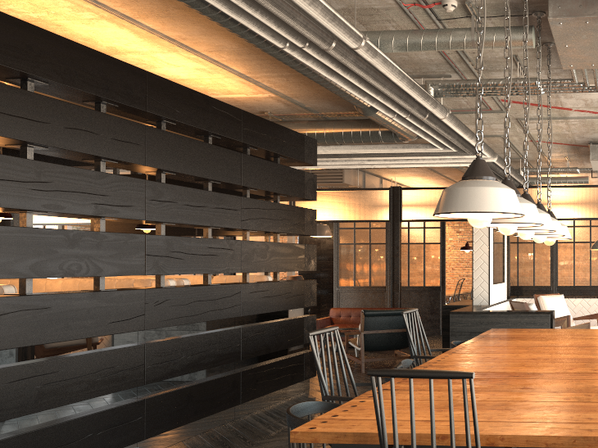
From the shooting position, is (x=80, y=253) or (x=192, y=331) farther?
(x=192, y=331)

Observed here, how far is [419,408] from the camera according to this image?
2.72 m

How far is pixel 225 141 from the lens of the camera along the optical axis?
670 cm

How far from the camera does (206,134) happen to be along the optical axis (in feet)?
21.1

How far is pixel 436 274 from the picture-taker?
43.0 ft

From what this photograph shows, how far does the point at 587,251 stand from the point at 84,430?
9.37 metres

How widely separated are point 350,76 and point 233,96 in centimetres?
279

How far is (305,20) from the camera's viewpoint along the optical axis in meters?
4.16

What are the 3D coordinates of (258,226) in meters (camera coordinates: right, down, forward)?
(-0.34, 0.03, 6.91)

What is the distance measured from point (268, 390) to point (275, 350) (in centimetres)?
39

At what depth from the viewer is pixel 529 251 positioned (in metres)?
12.3

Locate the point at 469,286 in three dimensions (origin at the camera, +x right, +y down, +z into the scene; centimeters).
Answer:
(395, 150, 1648)

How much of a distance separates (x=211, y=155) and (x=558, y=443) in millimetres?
4609

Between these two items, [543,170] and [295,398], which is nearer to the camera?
[295,398]

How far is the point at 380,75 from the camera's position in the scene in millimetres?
5223

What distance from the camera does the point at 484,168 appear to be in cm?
260

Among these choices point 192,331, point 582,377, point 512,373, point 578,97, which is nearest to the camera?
point 582,377

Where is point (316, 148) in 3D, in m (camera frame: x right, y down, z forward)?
(0.20, -0.83, 8.03)

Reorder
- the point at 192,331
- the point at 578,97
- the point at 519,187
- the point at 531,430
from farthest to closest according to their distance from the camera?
the point at 519,187 → the point at 578,97 → the point at 192,331 → the point at 531,430

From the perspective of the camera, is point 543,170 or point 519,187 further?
point 519,187

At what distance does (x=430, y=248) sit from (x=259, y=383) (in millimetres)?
6969

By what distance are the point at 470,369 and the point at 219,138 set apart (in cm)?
366

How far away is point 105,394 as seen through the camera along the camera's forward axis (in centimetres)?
516
